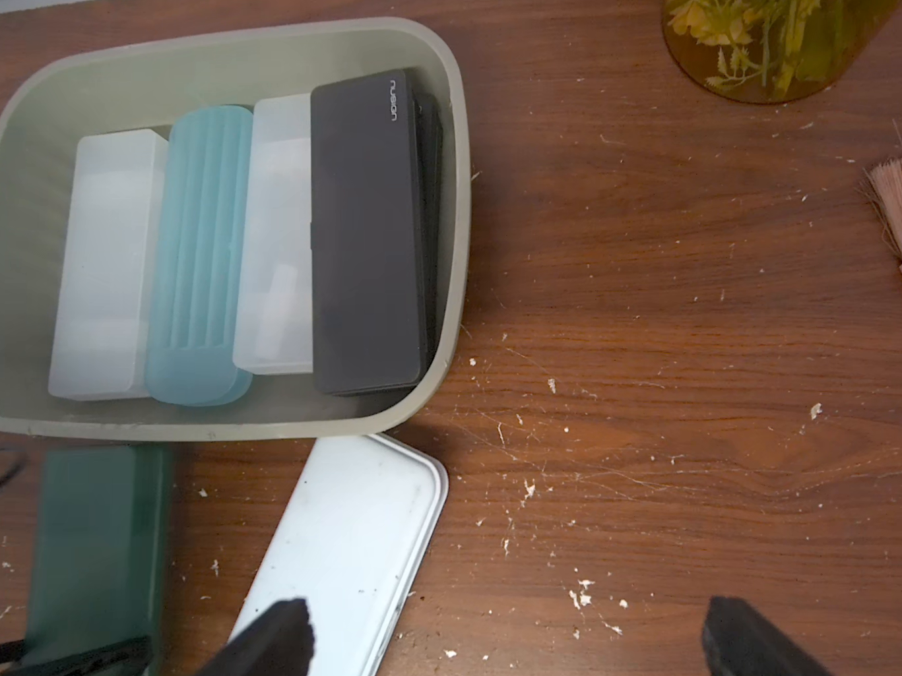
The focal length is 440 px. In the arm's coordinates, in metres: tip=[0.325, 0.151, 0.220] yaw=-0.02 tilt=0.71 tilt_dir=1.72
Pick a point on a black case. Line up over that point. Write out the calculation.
Black case: at (366, 237)
Where the gripper would land: (529, 535)
Offset right in the picture ≈ -0.100 m
Offset up in the picture ≈ 0.175 m
Picture right, in the arm's axes = (cos(yaw), sin(yaw)) = (cos(-0.02), sin(-0.02)) = (1.000, -0.020)
Picture up, in the arm's axes = (-sin(yaw), cos(yaw)) = (0.020, 1.000)
Move = offset right × picture right + offset up × picture up = -0.100 × (1.000, -0.020) + 0.175 × (0.020, 1.000) = (-0.097, 0.177) m
New position = tip + move = (0.325, 0.151) + (-0.097, 0.177) = (0.228, 0.328) m
Length of the move = √((-0.097)² + 0.177²) = 0.202 m
Already lined up (within 0.02 m)? 0.202 ≥ 0.02, so no
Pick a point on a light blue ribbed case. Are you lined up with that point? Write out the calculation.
Light blue ribbed case: at (202, 250)
Where the gripper would land: (529, 535)
Offset right in the picture ≈ -0.241 m
Offset up in the picture ≈ 0.189 m
Picture right, in the arm's axes = (cos(yaw), sin(yaw)) = (cos(-0.02), sin(-0.02)) = (1.000, -0.020)
Picture up, in the arm's axes = (-sin(yaw), cos(yaw)) = (0.020, 1.000)
Move = offset right × picture right + offset up × picture up = -0.241 × (1.000, -0.020) + 0.189 × (0.020, 1.000) = (-0.237, 0.194) m
New position = tip + move = (0.325, 0.151) + (-0.237, 0.194) = (0.088, 0.345) m
Length of the move = √((-0.237)² + 0.194²) = 0.306 m
Lined up (within 0.02 m)? 0.306 ≥ 0.02, so no
